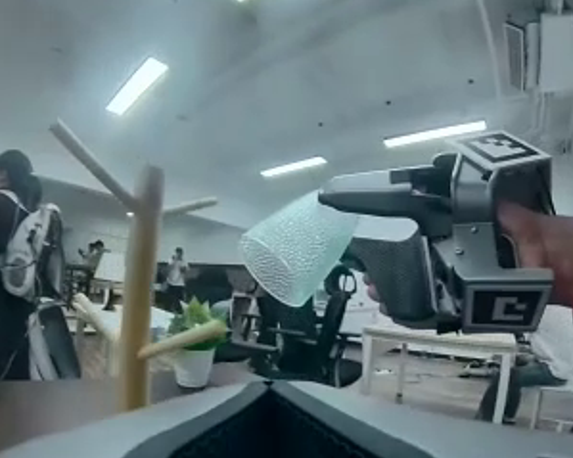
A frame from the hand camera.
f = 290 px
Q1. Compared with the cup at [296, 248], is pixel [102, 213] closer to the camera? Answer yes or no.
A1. no

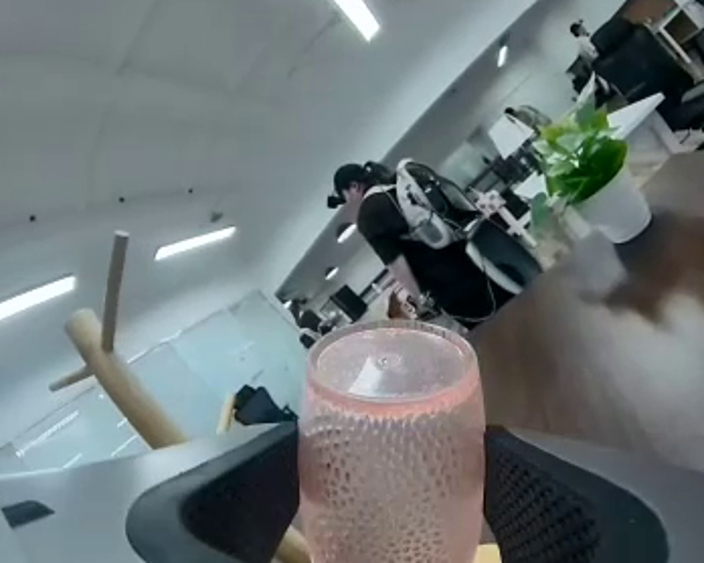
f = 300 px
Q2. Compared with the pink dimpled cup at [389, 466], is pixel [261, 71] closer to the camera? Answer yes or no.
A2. no

